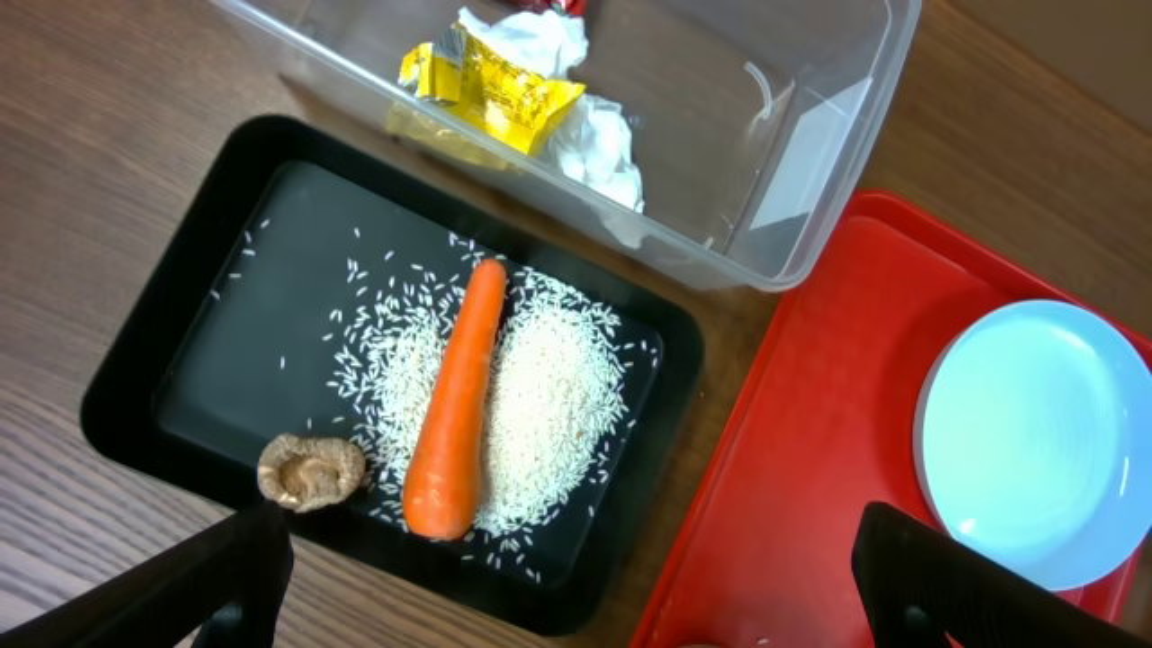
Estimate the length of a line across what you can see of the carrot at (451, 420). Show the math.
Real span: about 14.1 cm
Edge pixels: (435, 536), (473, 271)
Span in the image = sqrt((473 - 435)^2 + (536 - 271)^2) = 268 px
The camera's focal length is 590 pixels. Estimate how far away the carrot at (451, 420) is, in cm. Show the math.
Depth = focal length * real span / span in the image = 590 * 14.1 / 268 = 31.0 cm
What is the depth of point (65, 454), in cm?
30.2
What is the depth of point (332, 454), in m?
0.302
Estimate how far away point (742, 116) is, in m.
0.378
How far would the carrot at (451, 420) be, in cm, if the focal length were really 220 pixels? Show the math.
Depth = focal length * real span / span in the image = 220 * 14.1 / 268 = 11.6 cm
